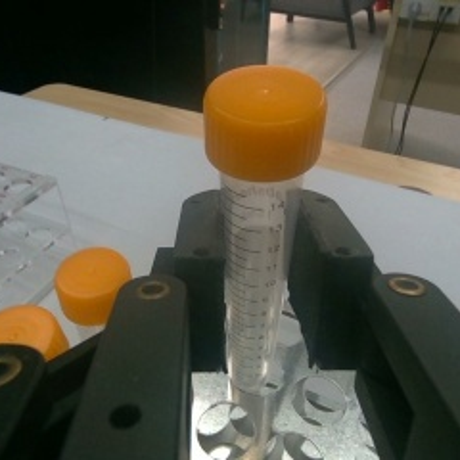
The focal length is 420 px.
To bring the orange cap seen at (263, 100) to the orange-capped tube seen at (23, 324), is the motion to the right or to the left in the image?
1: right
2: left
2
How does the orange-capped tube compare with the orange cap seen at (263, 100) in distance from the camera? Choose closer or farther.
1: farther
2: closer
1
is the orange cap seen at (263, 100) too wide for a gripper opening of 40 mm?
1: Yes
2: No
2
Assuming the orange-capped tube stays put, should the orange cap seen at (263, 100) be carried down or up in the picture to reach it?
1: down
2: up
1
